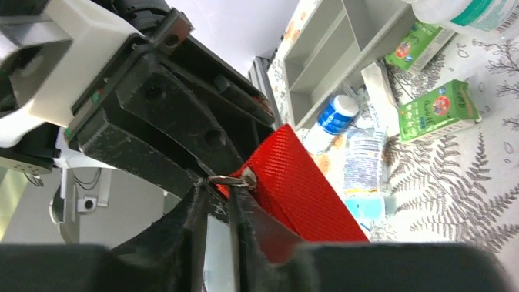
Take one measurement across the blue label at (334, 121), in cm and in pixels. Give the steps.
Physical size ≈ 3.1 cm
Endpoints: (323, 113), (344, 128)
Size in pixels = sqrt((344 - 323)^2 + (128 - 113)^2) = 26 px
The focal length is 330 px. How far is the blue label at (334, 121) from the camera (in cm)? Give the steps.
Distance from the camera = focal length * physical size / size in pixels = 330 * 3.1 / 26 = 39.3 cm
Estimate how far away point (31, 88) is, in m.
0.133
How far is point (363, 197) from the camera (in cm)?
34.2
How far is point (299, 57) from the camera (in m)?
0.516
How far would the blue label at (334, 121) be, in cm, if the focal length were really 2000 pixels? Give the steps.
Distance from the camera = focal length * physical size / size in pixels = 2000 * 3.1 / 26 = 238.5 cm
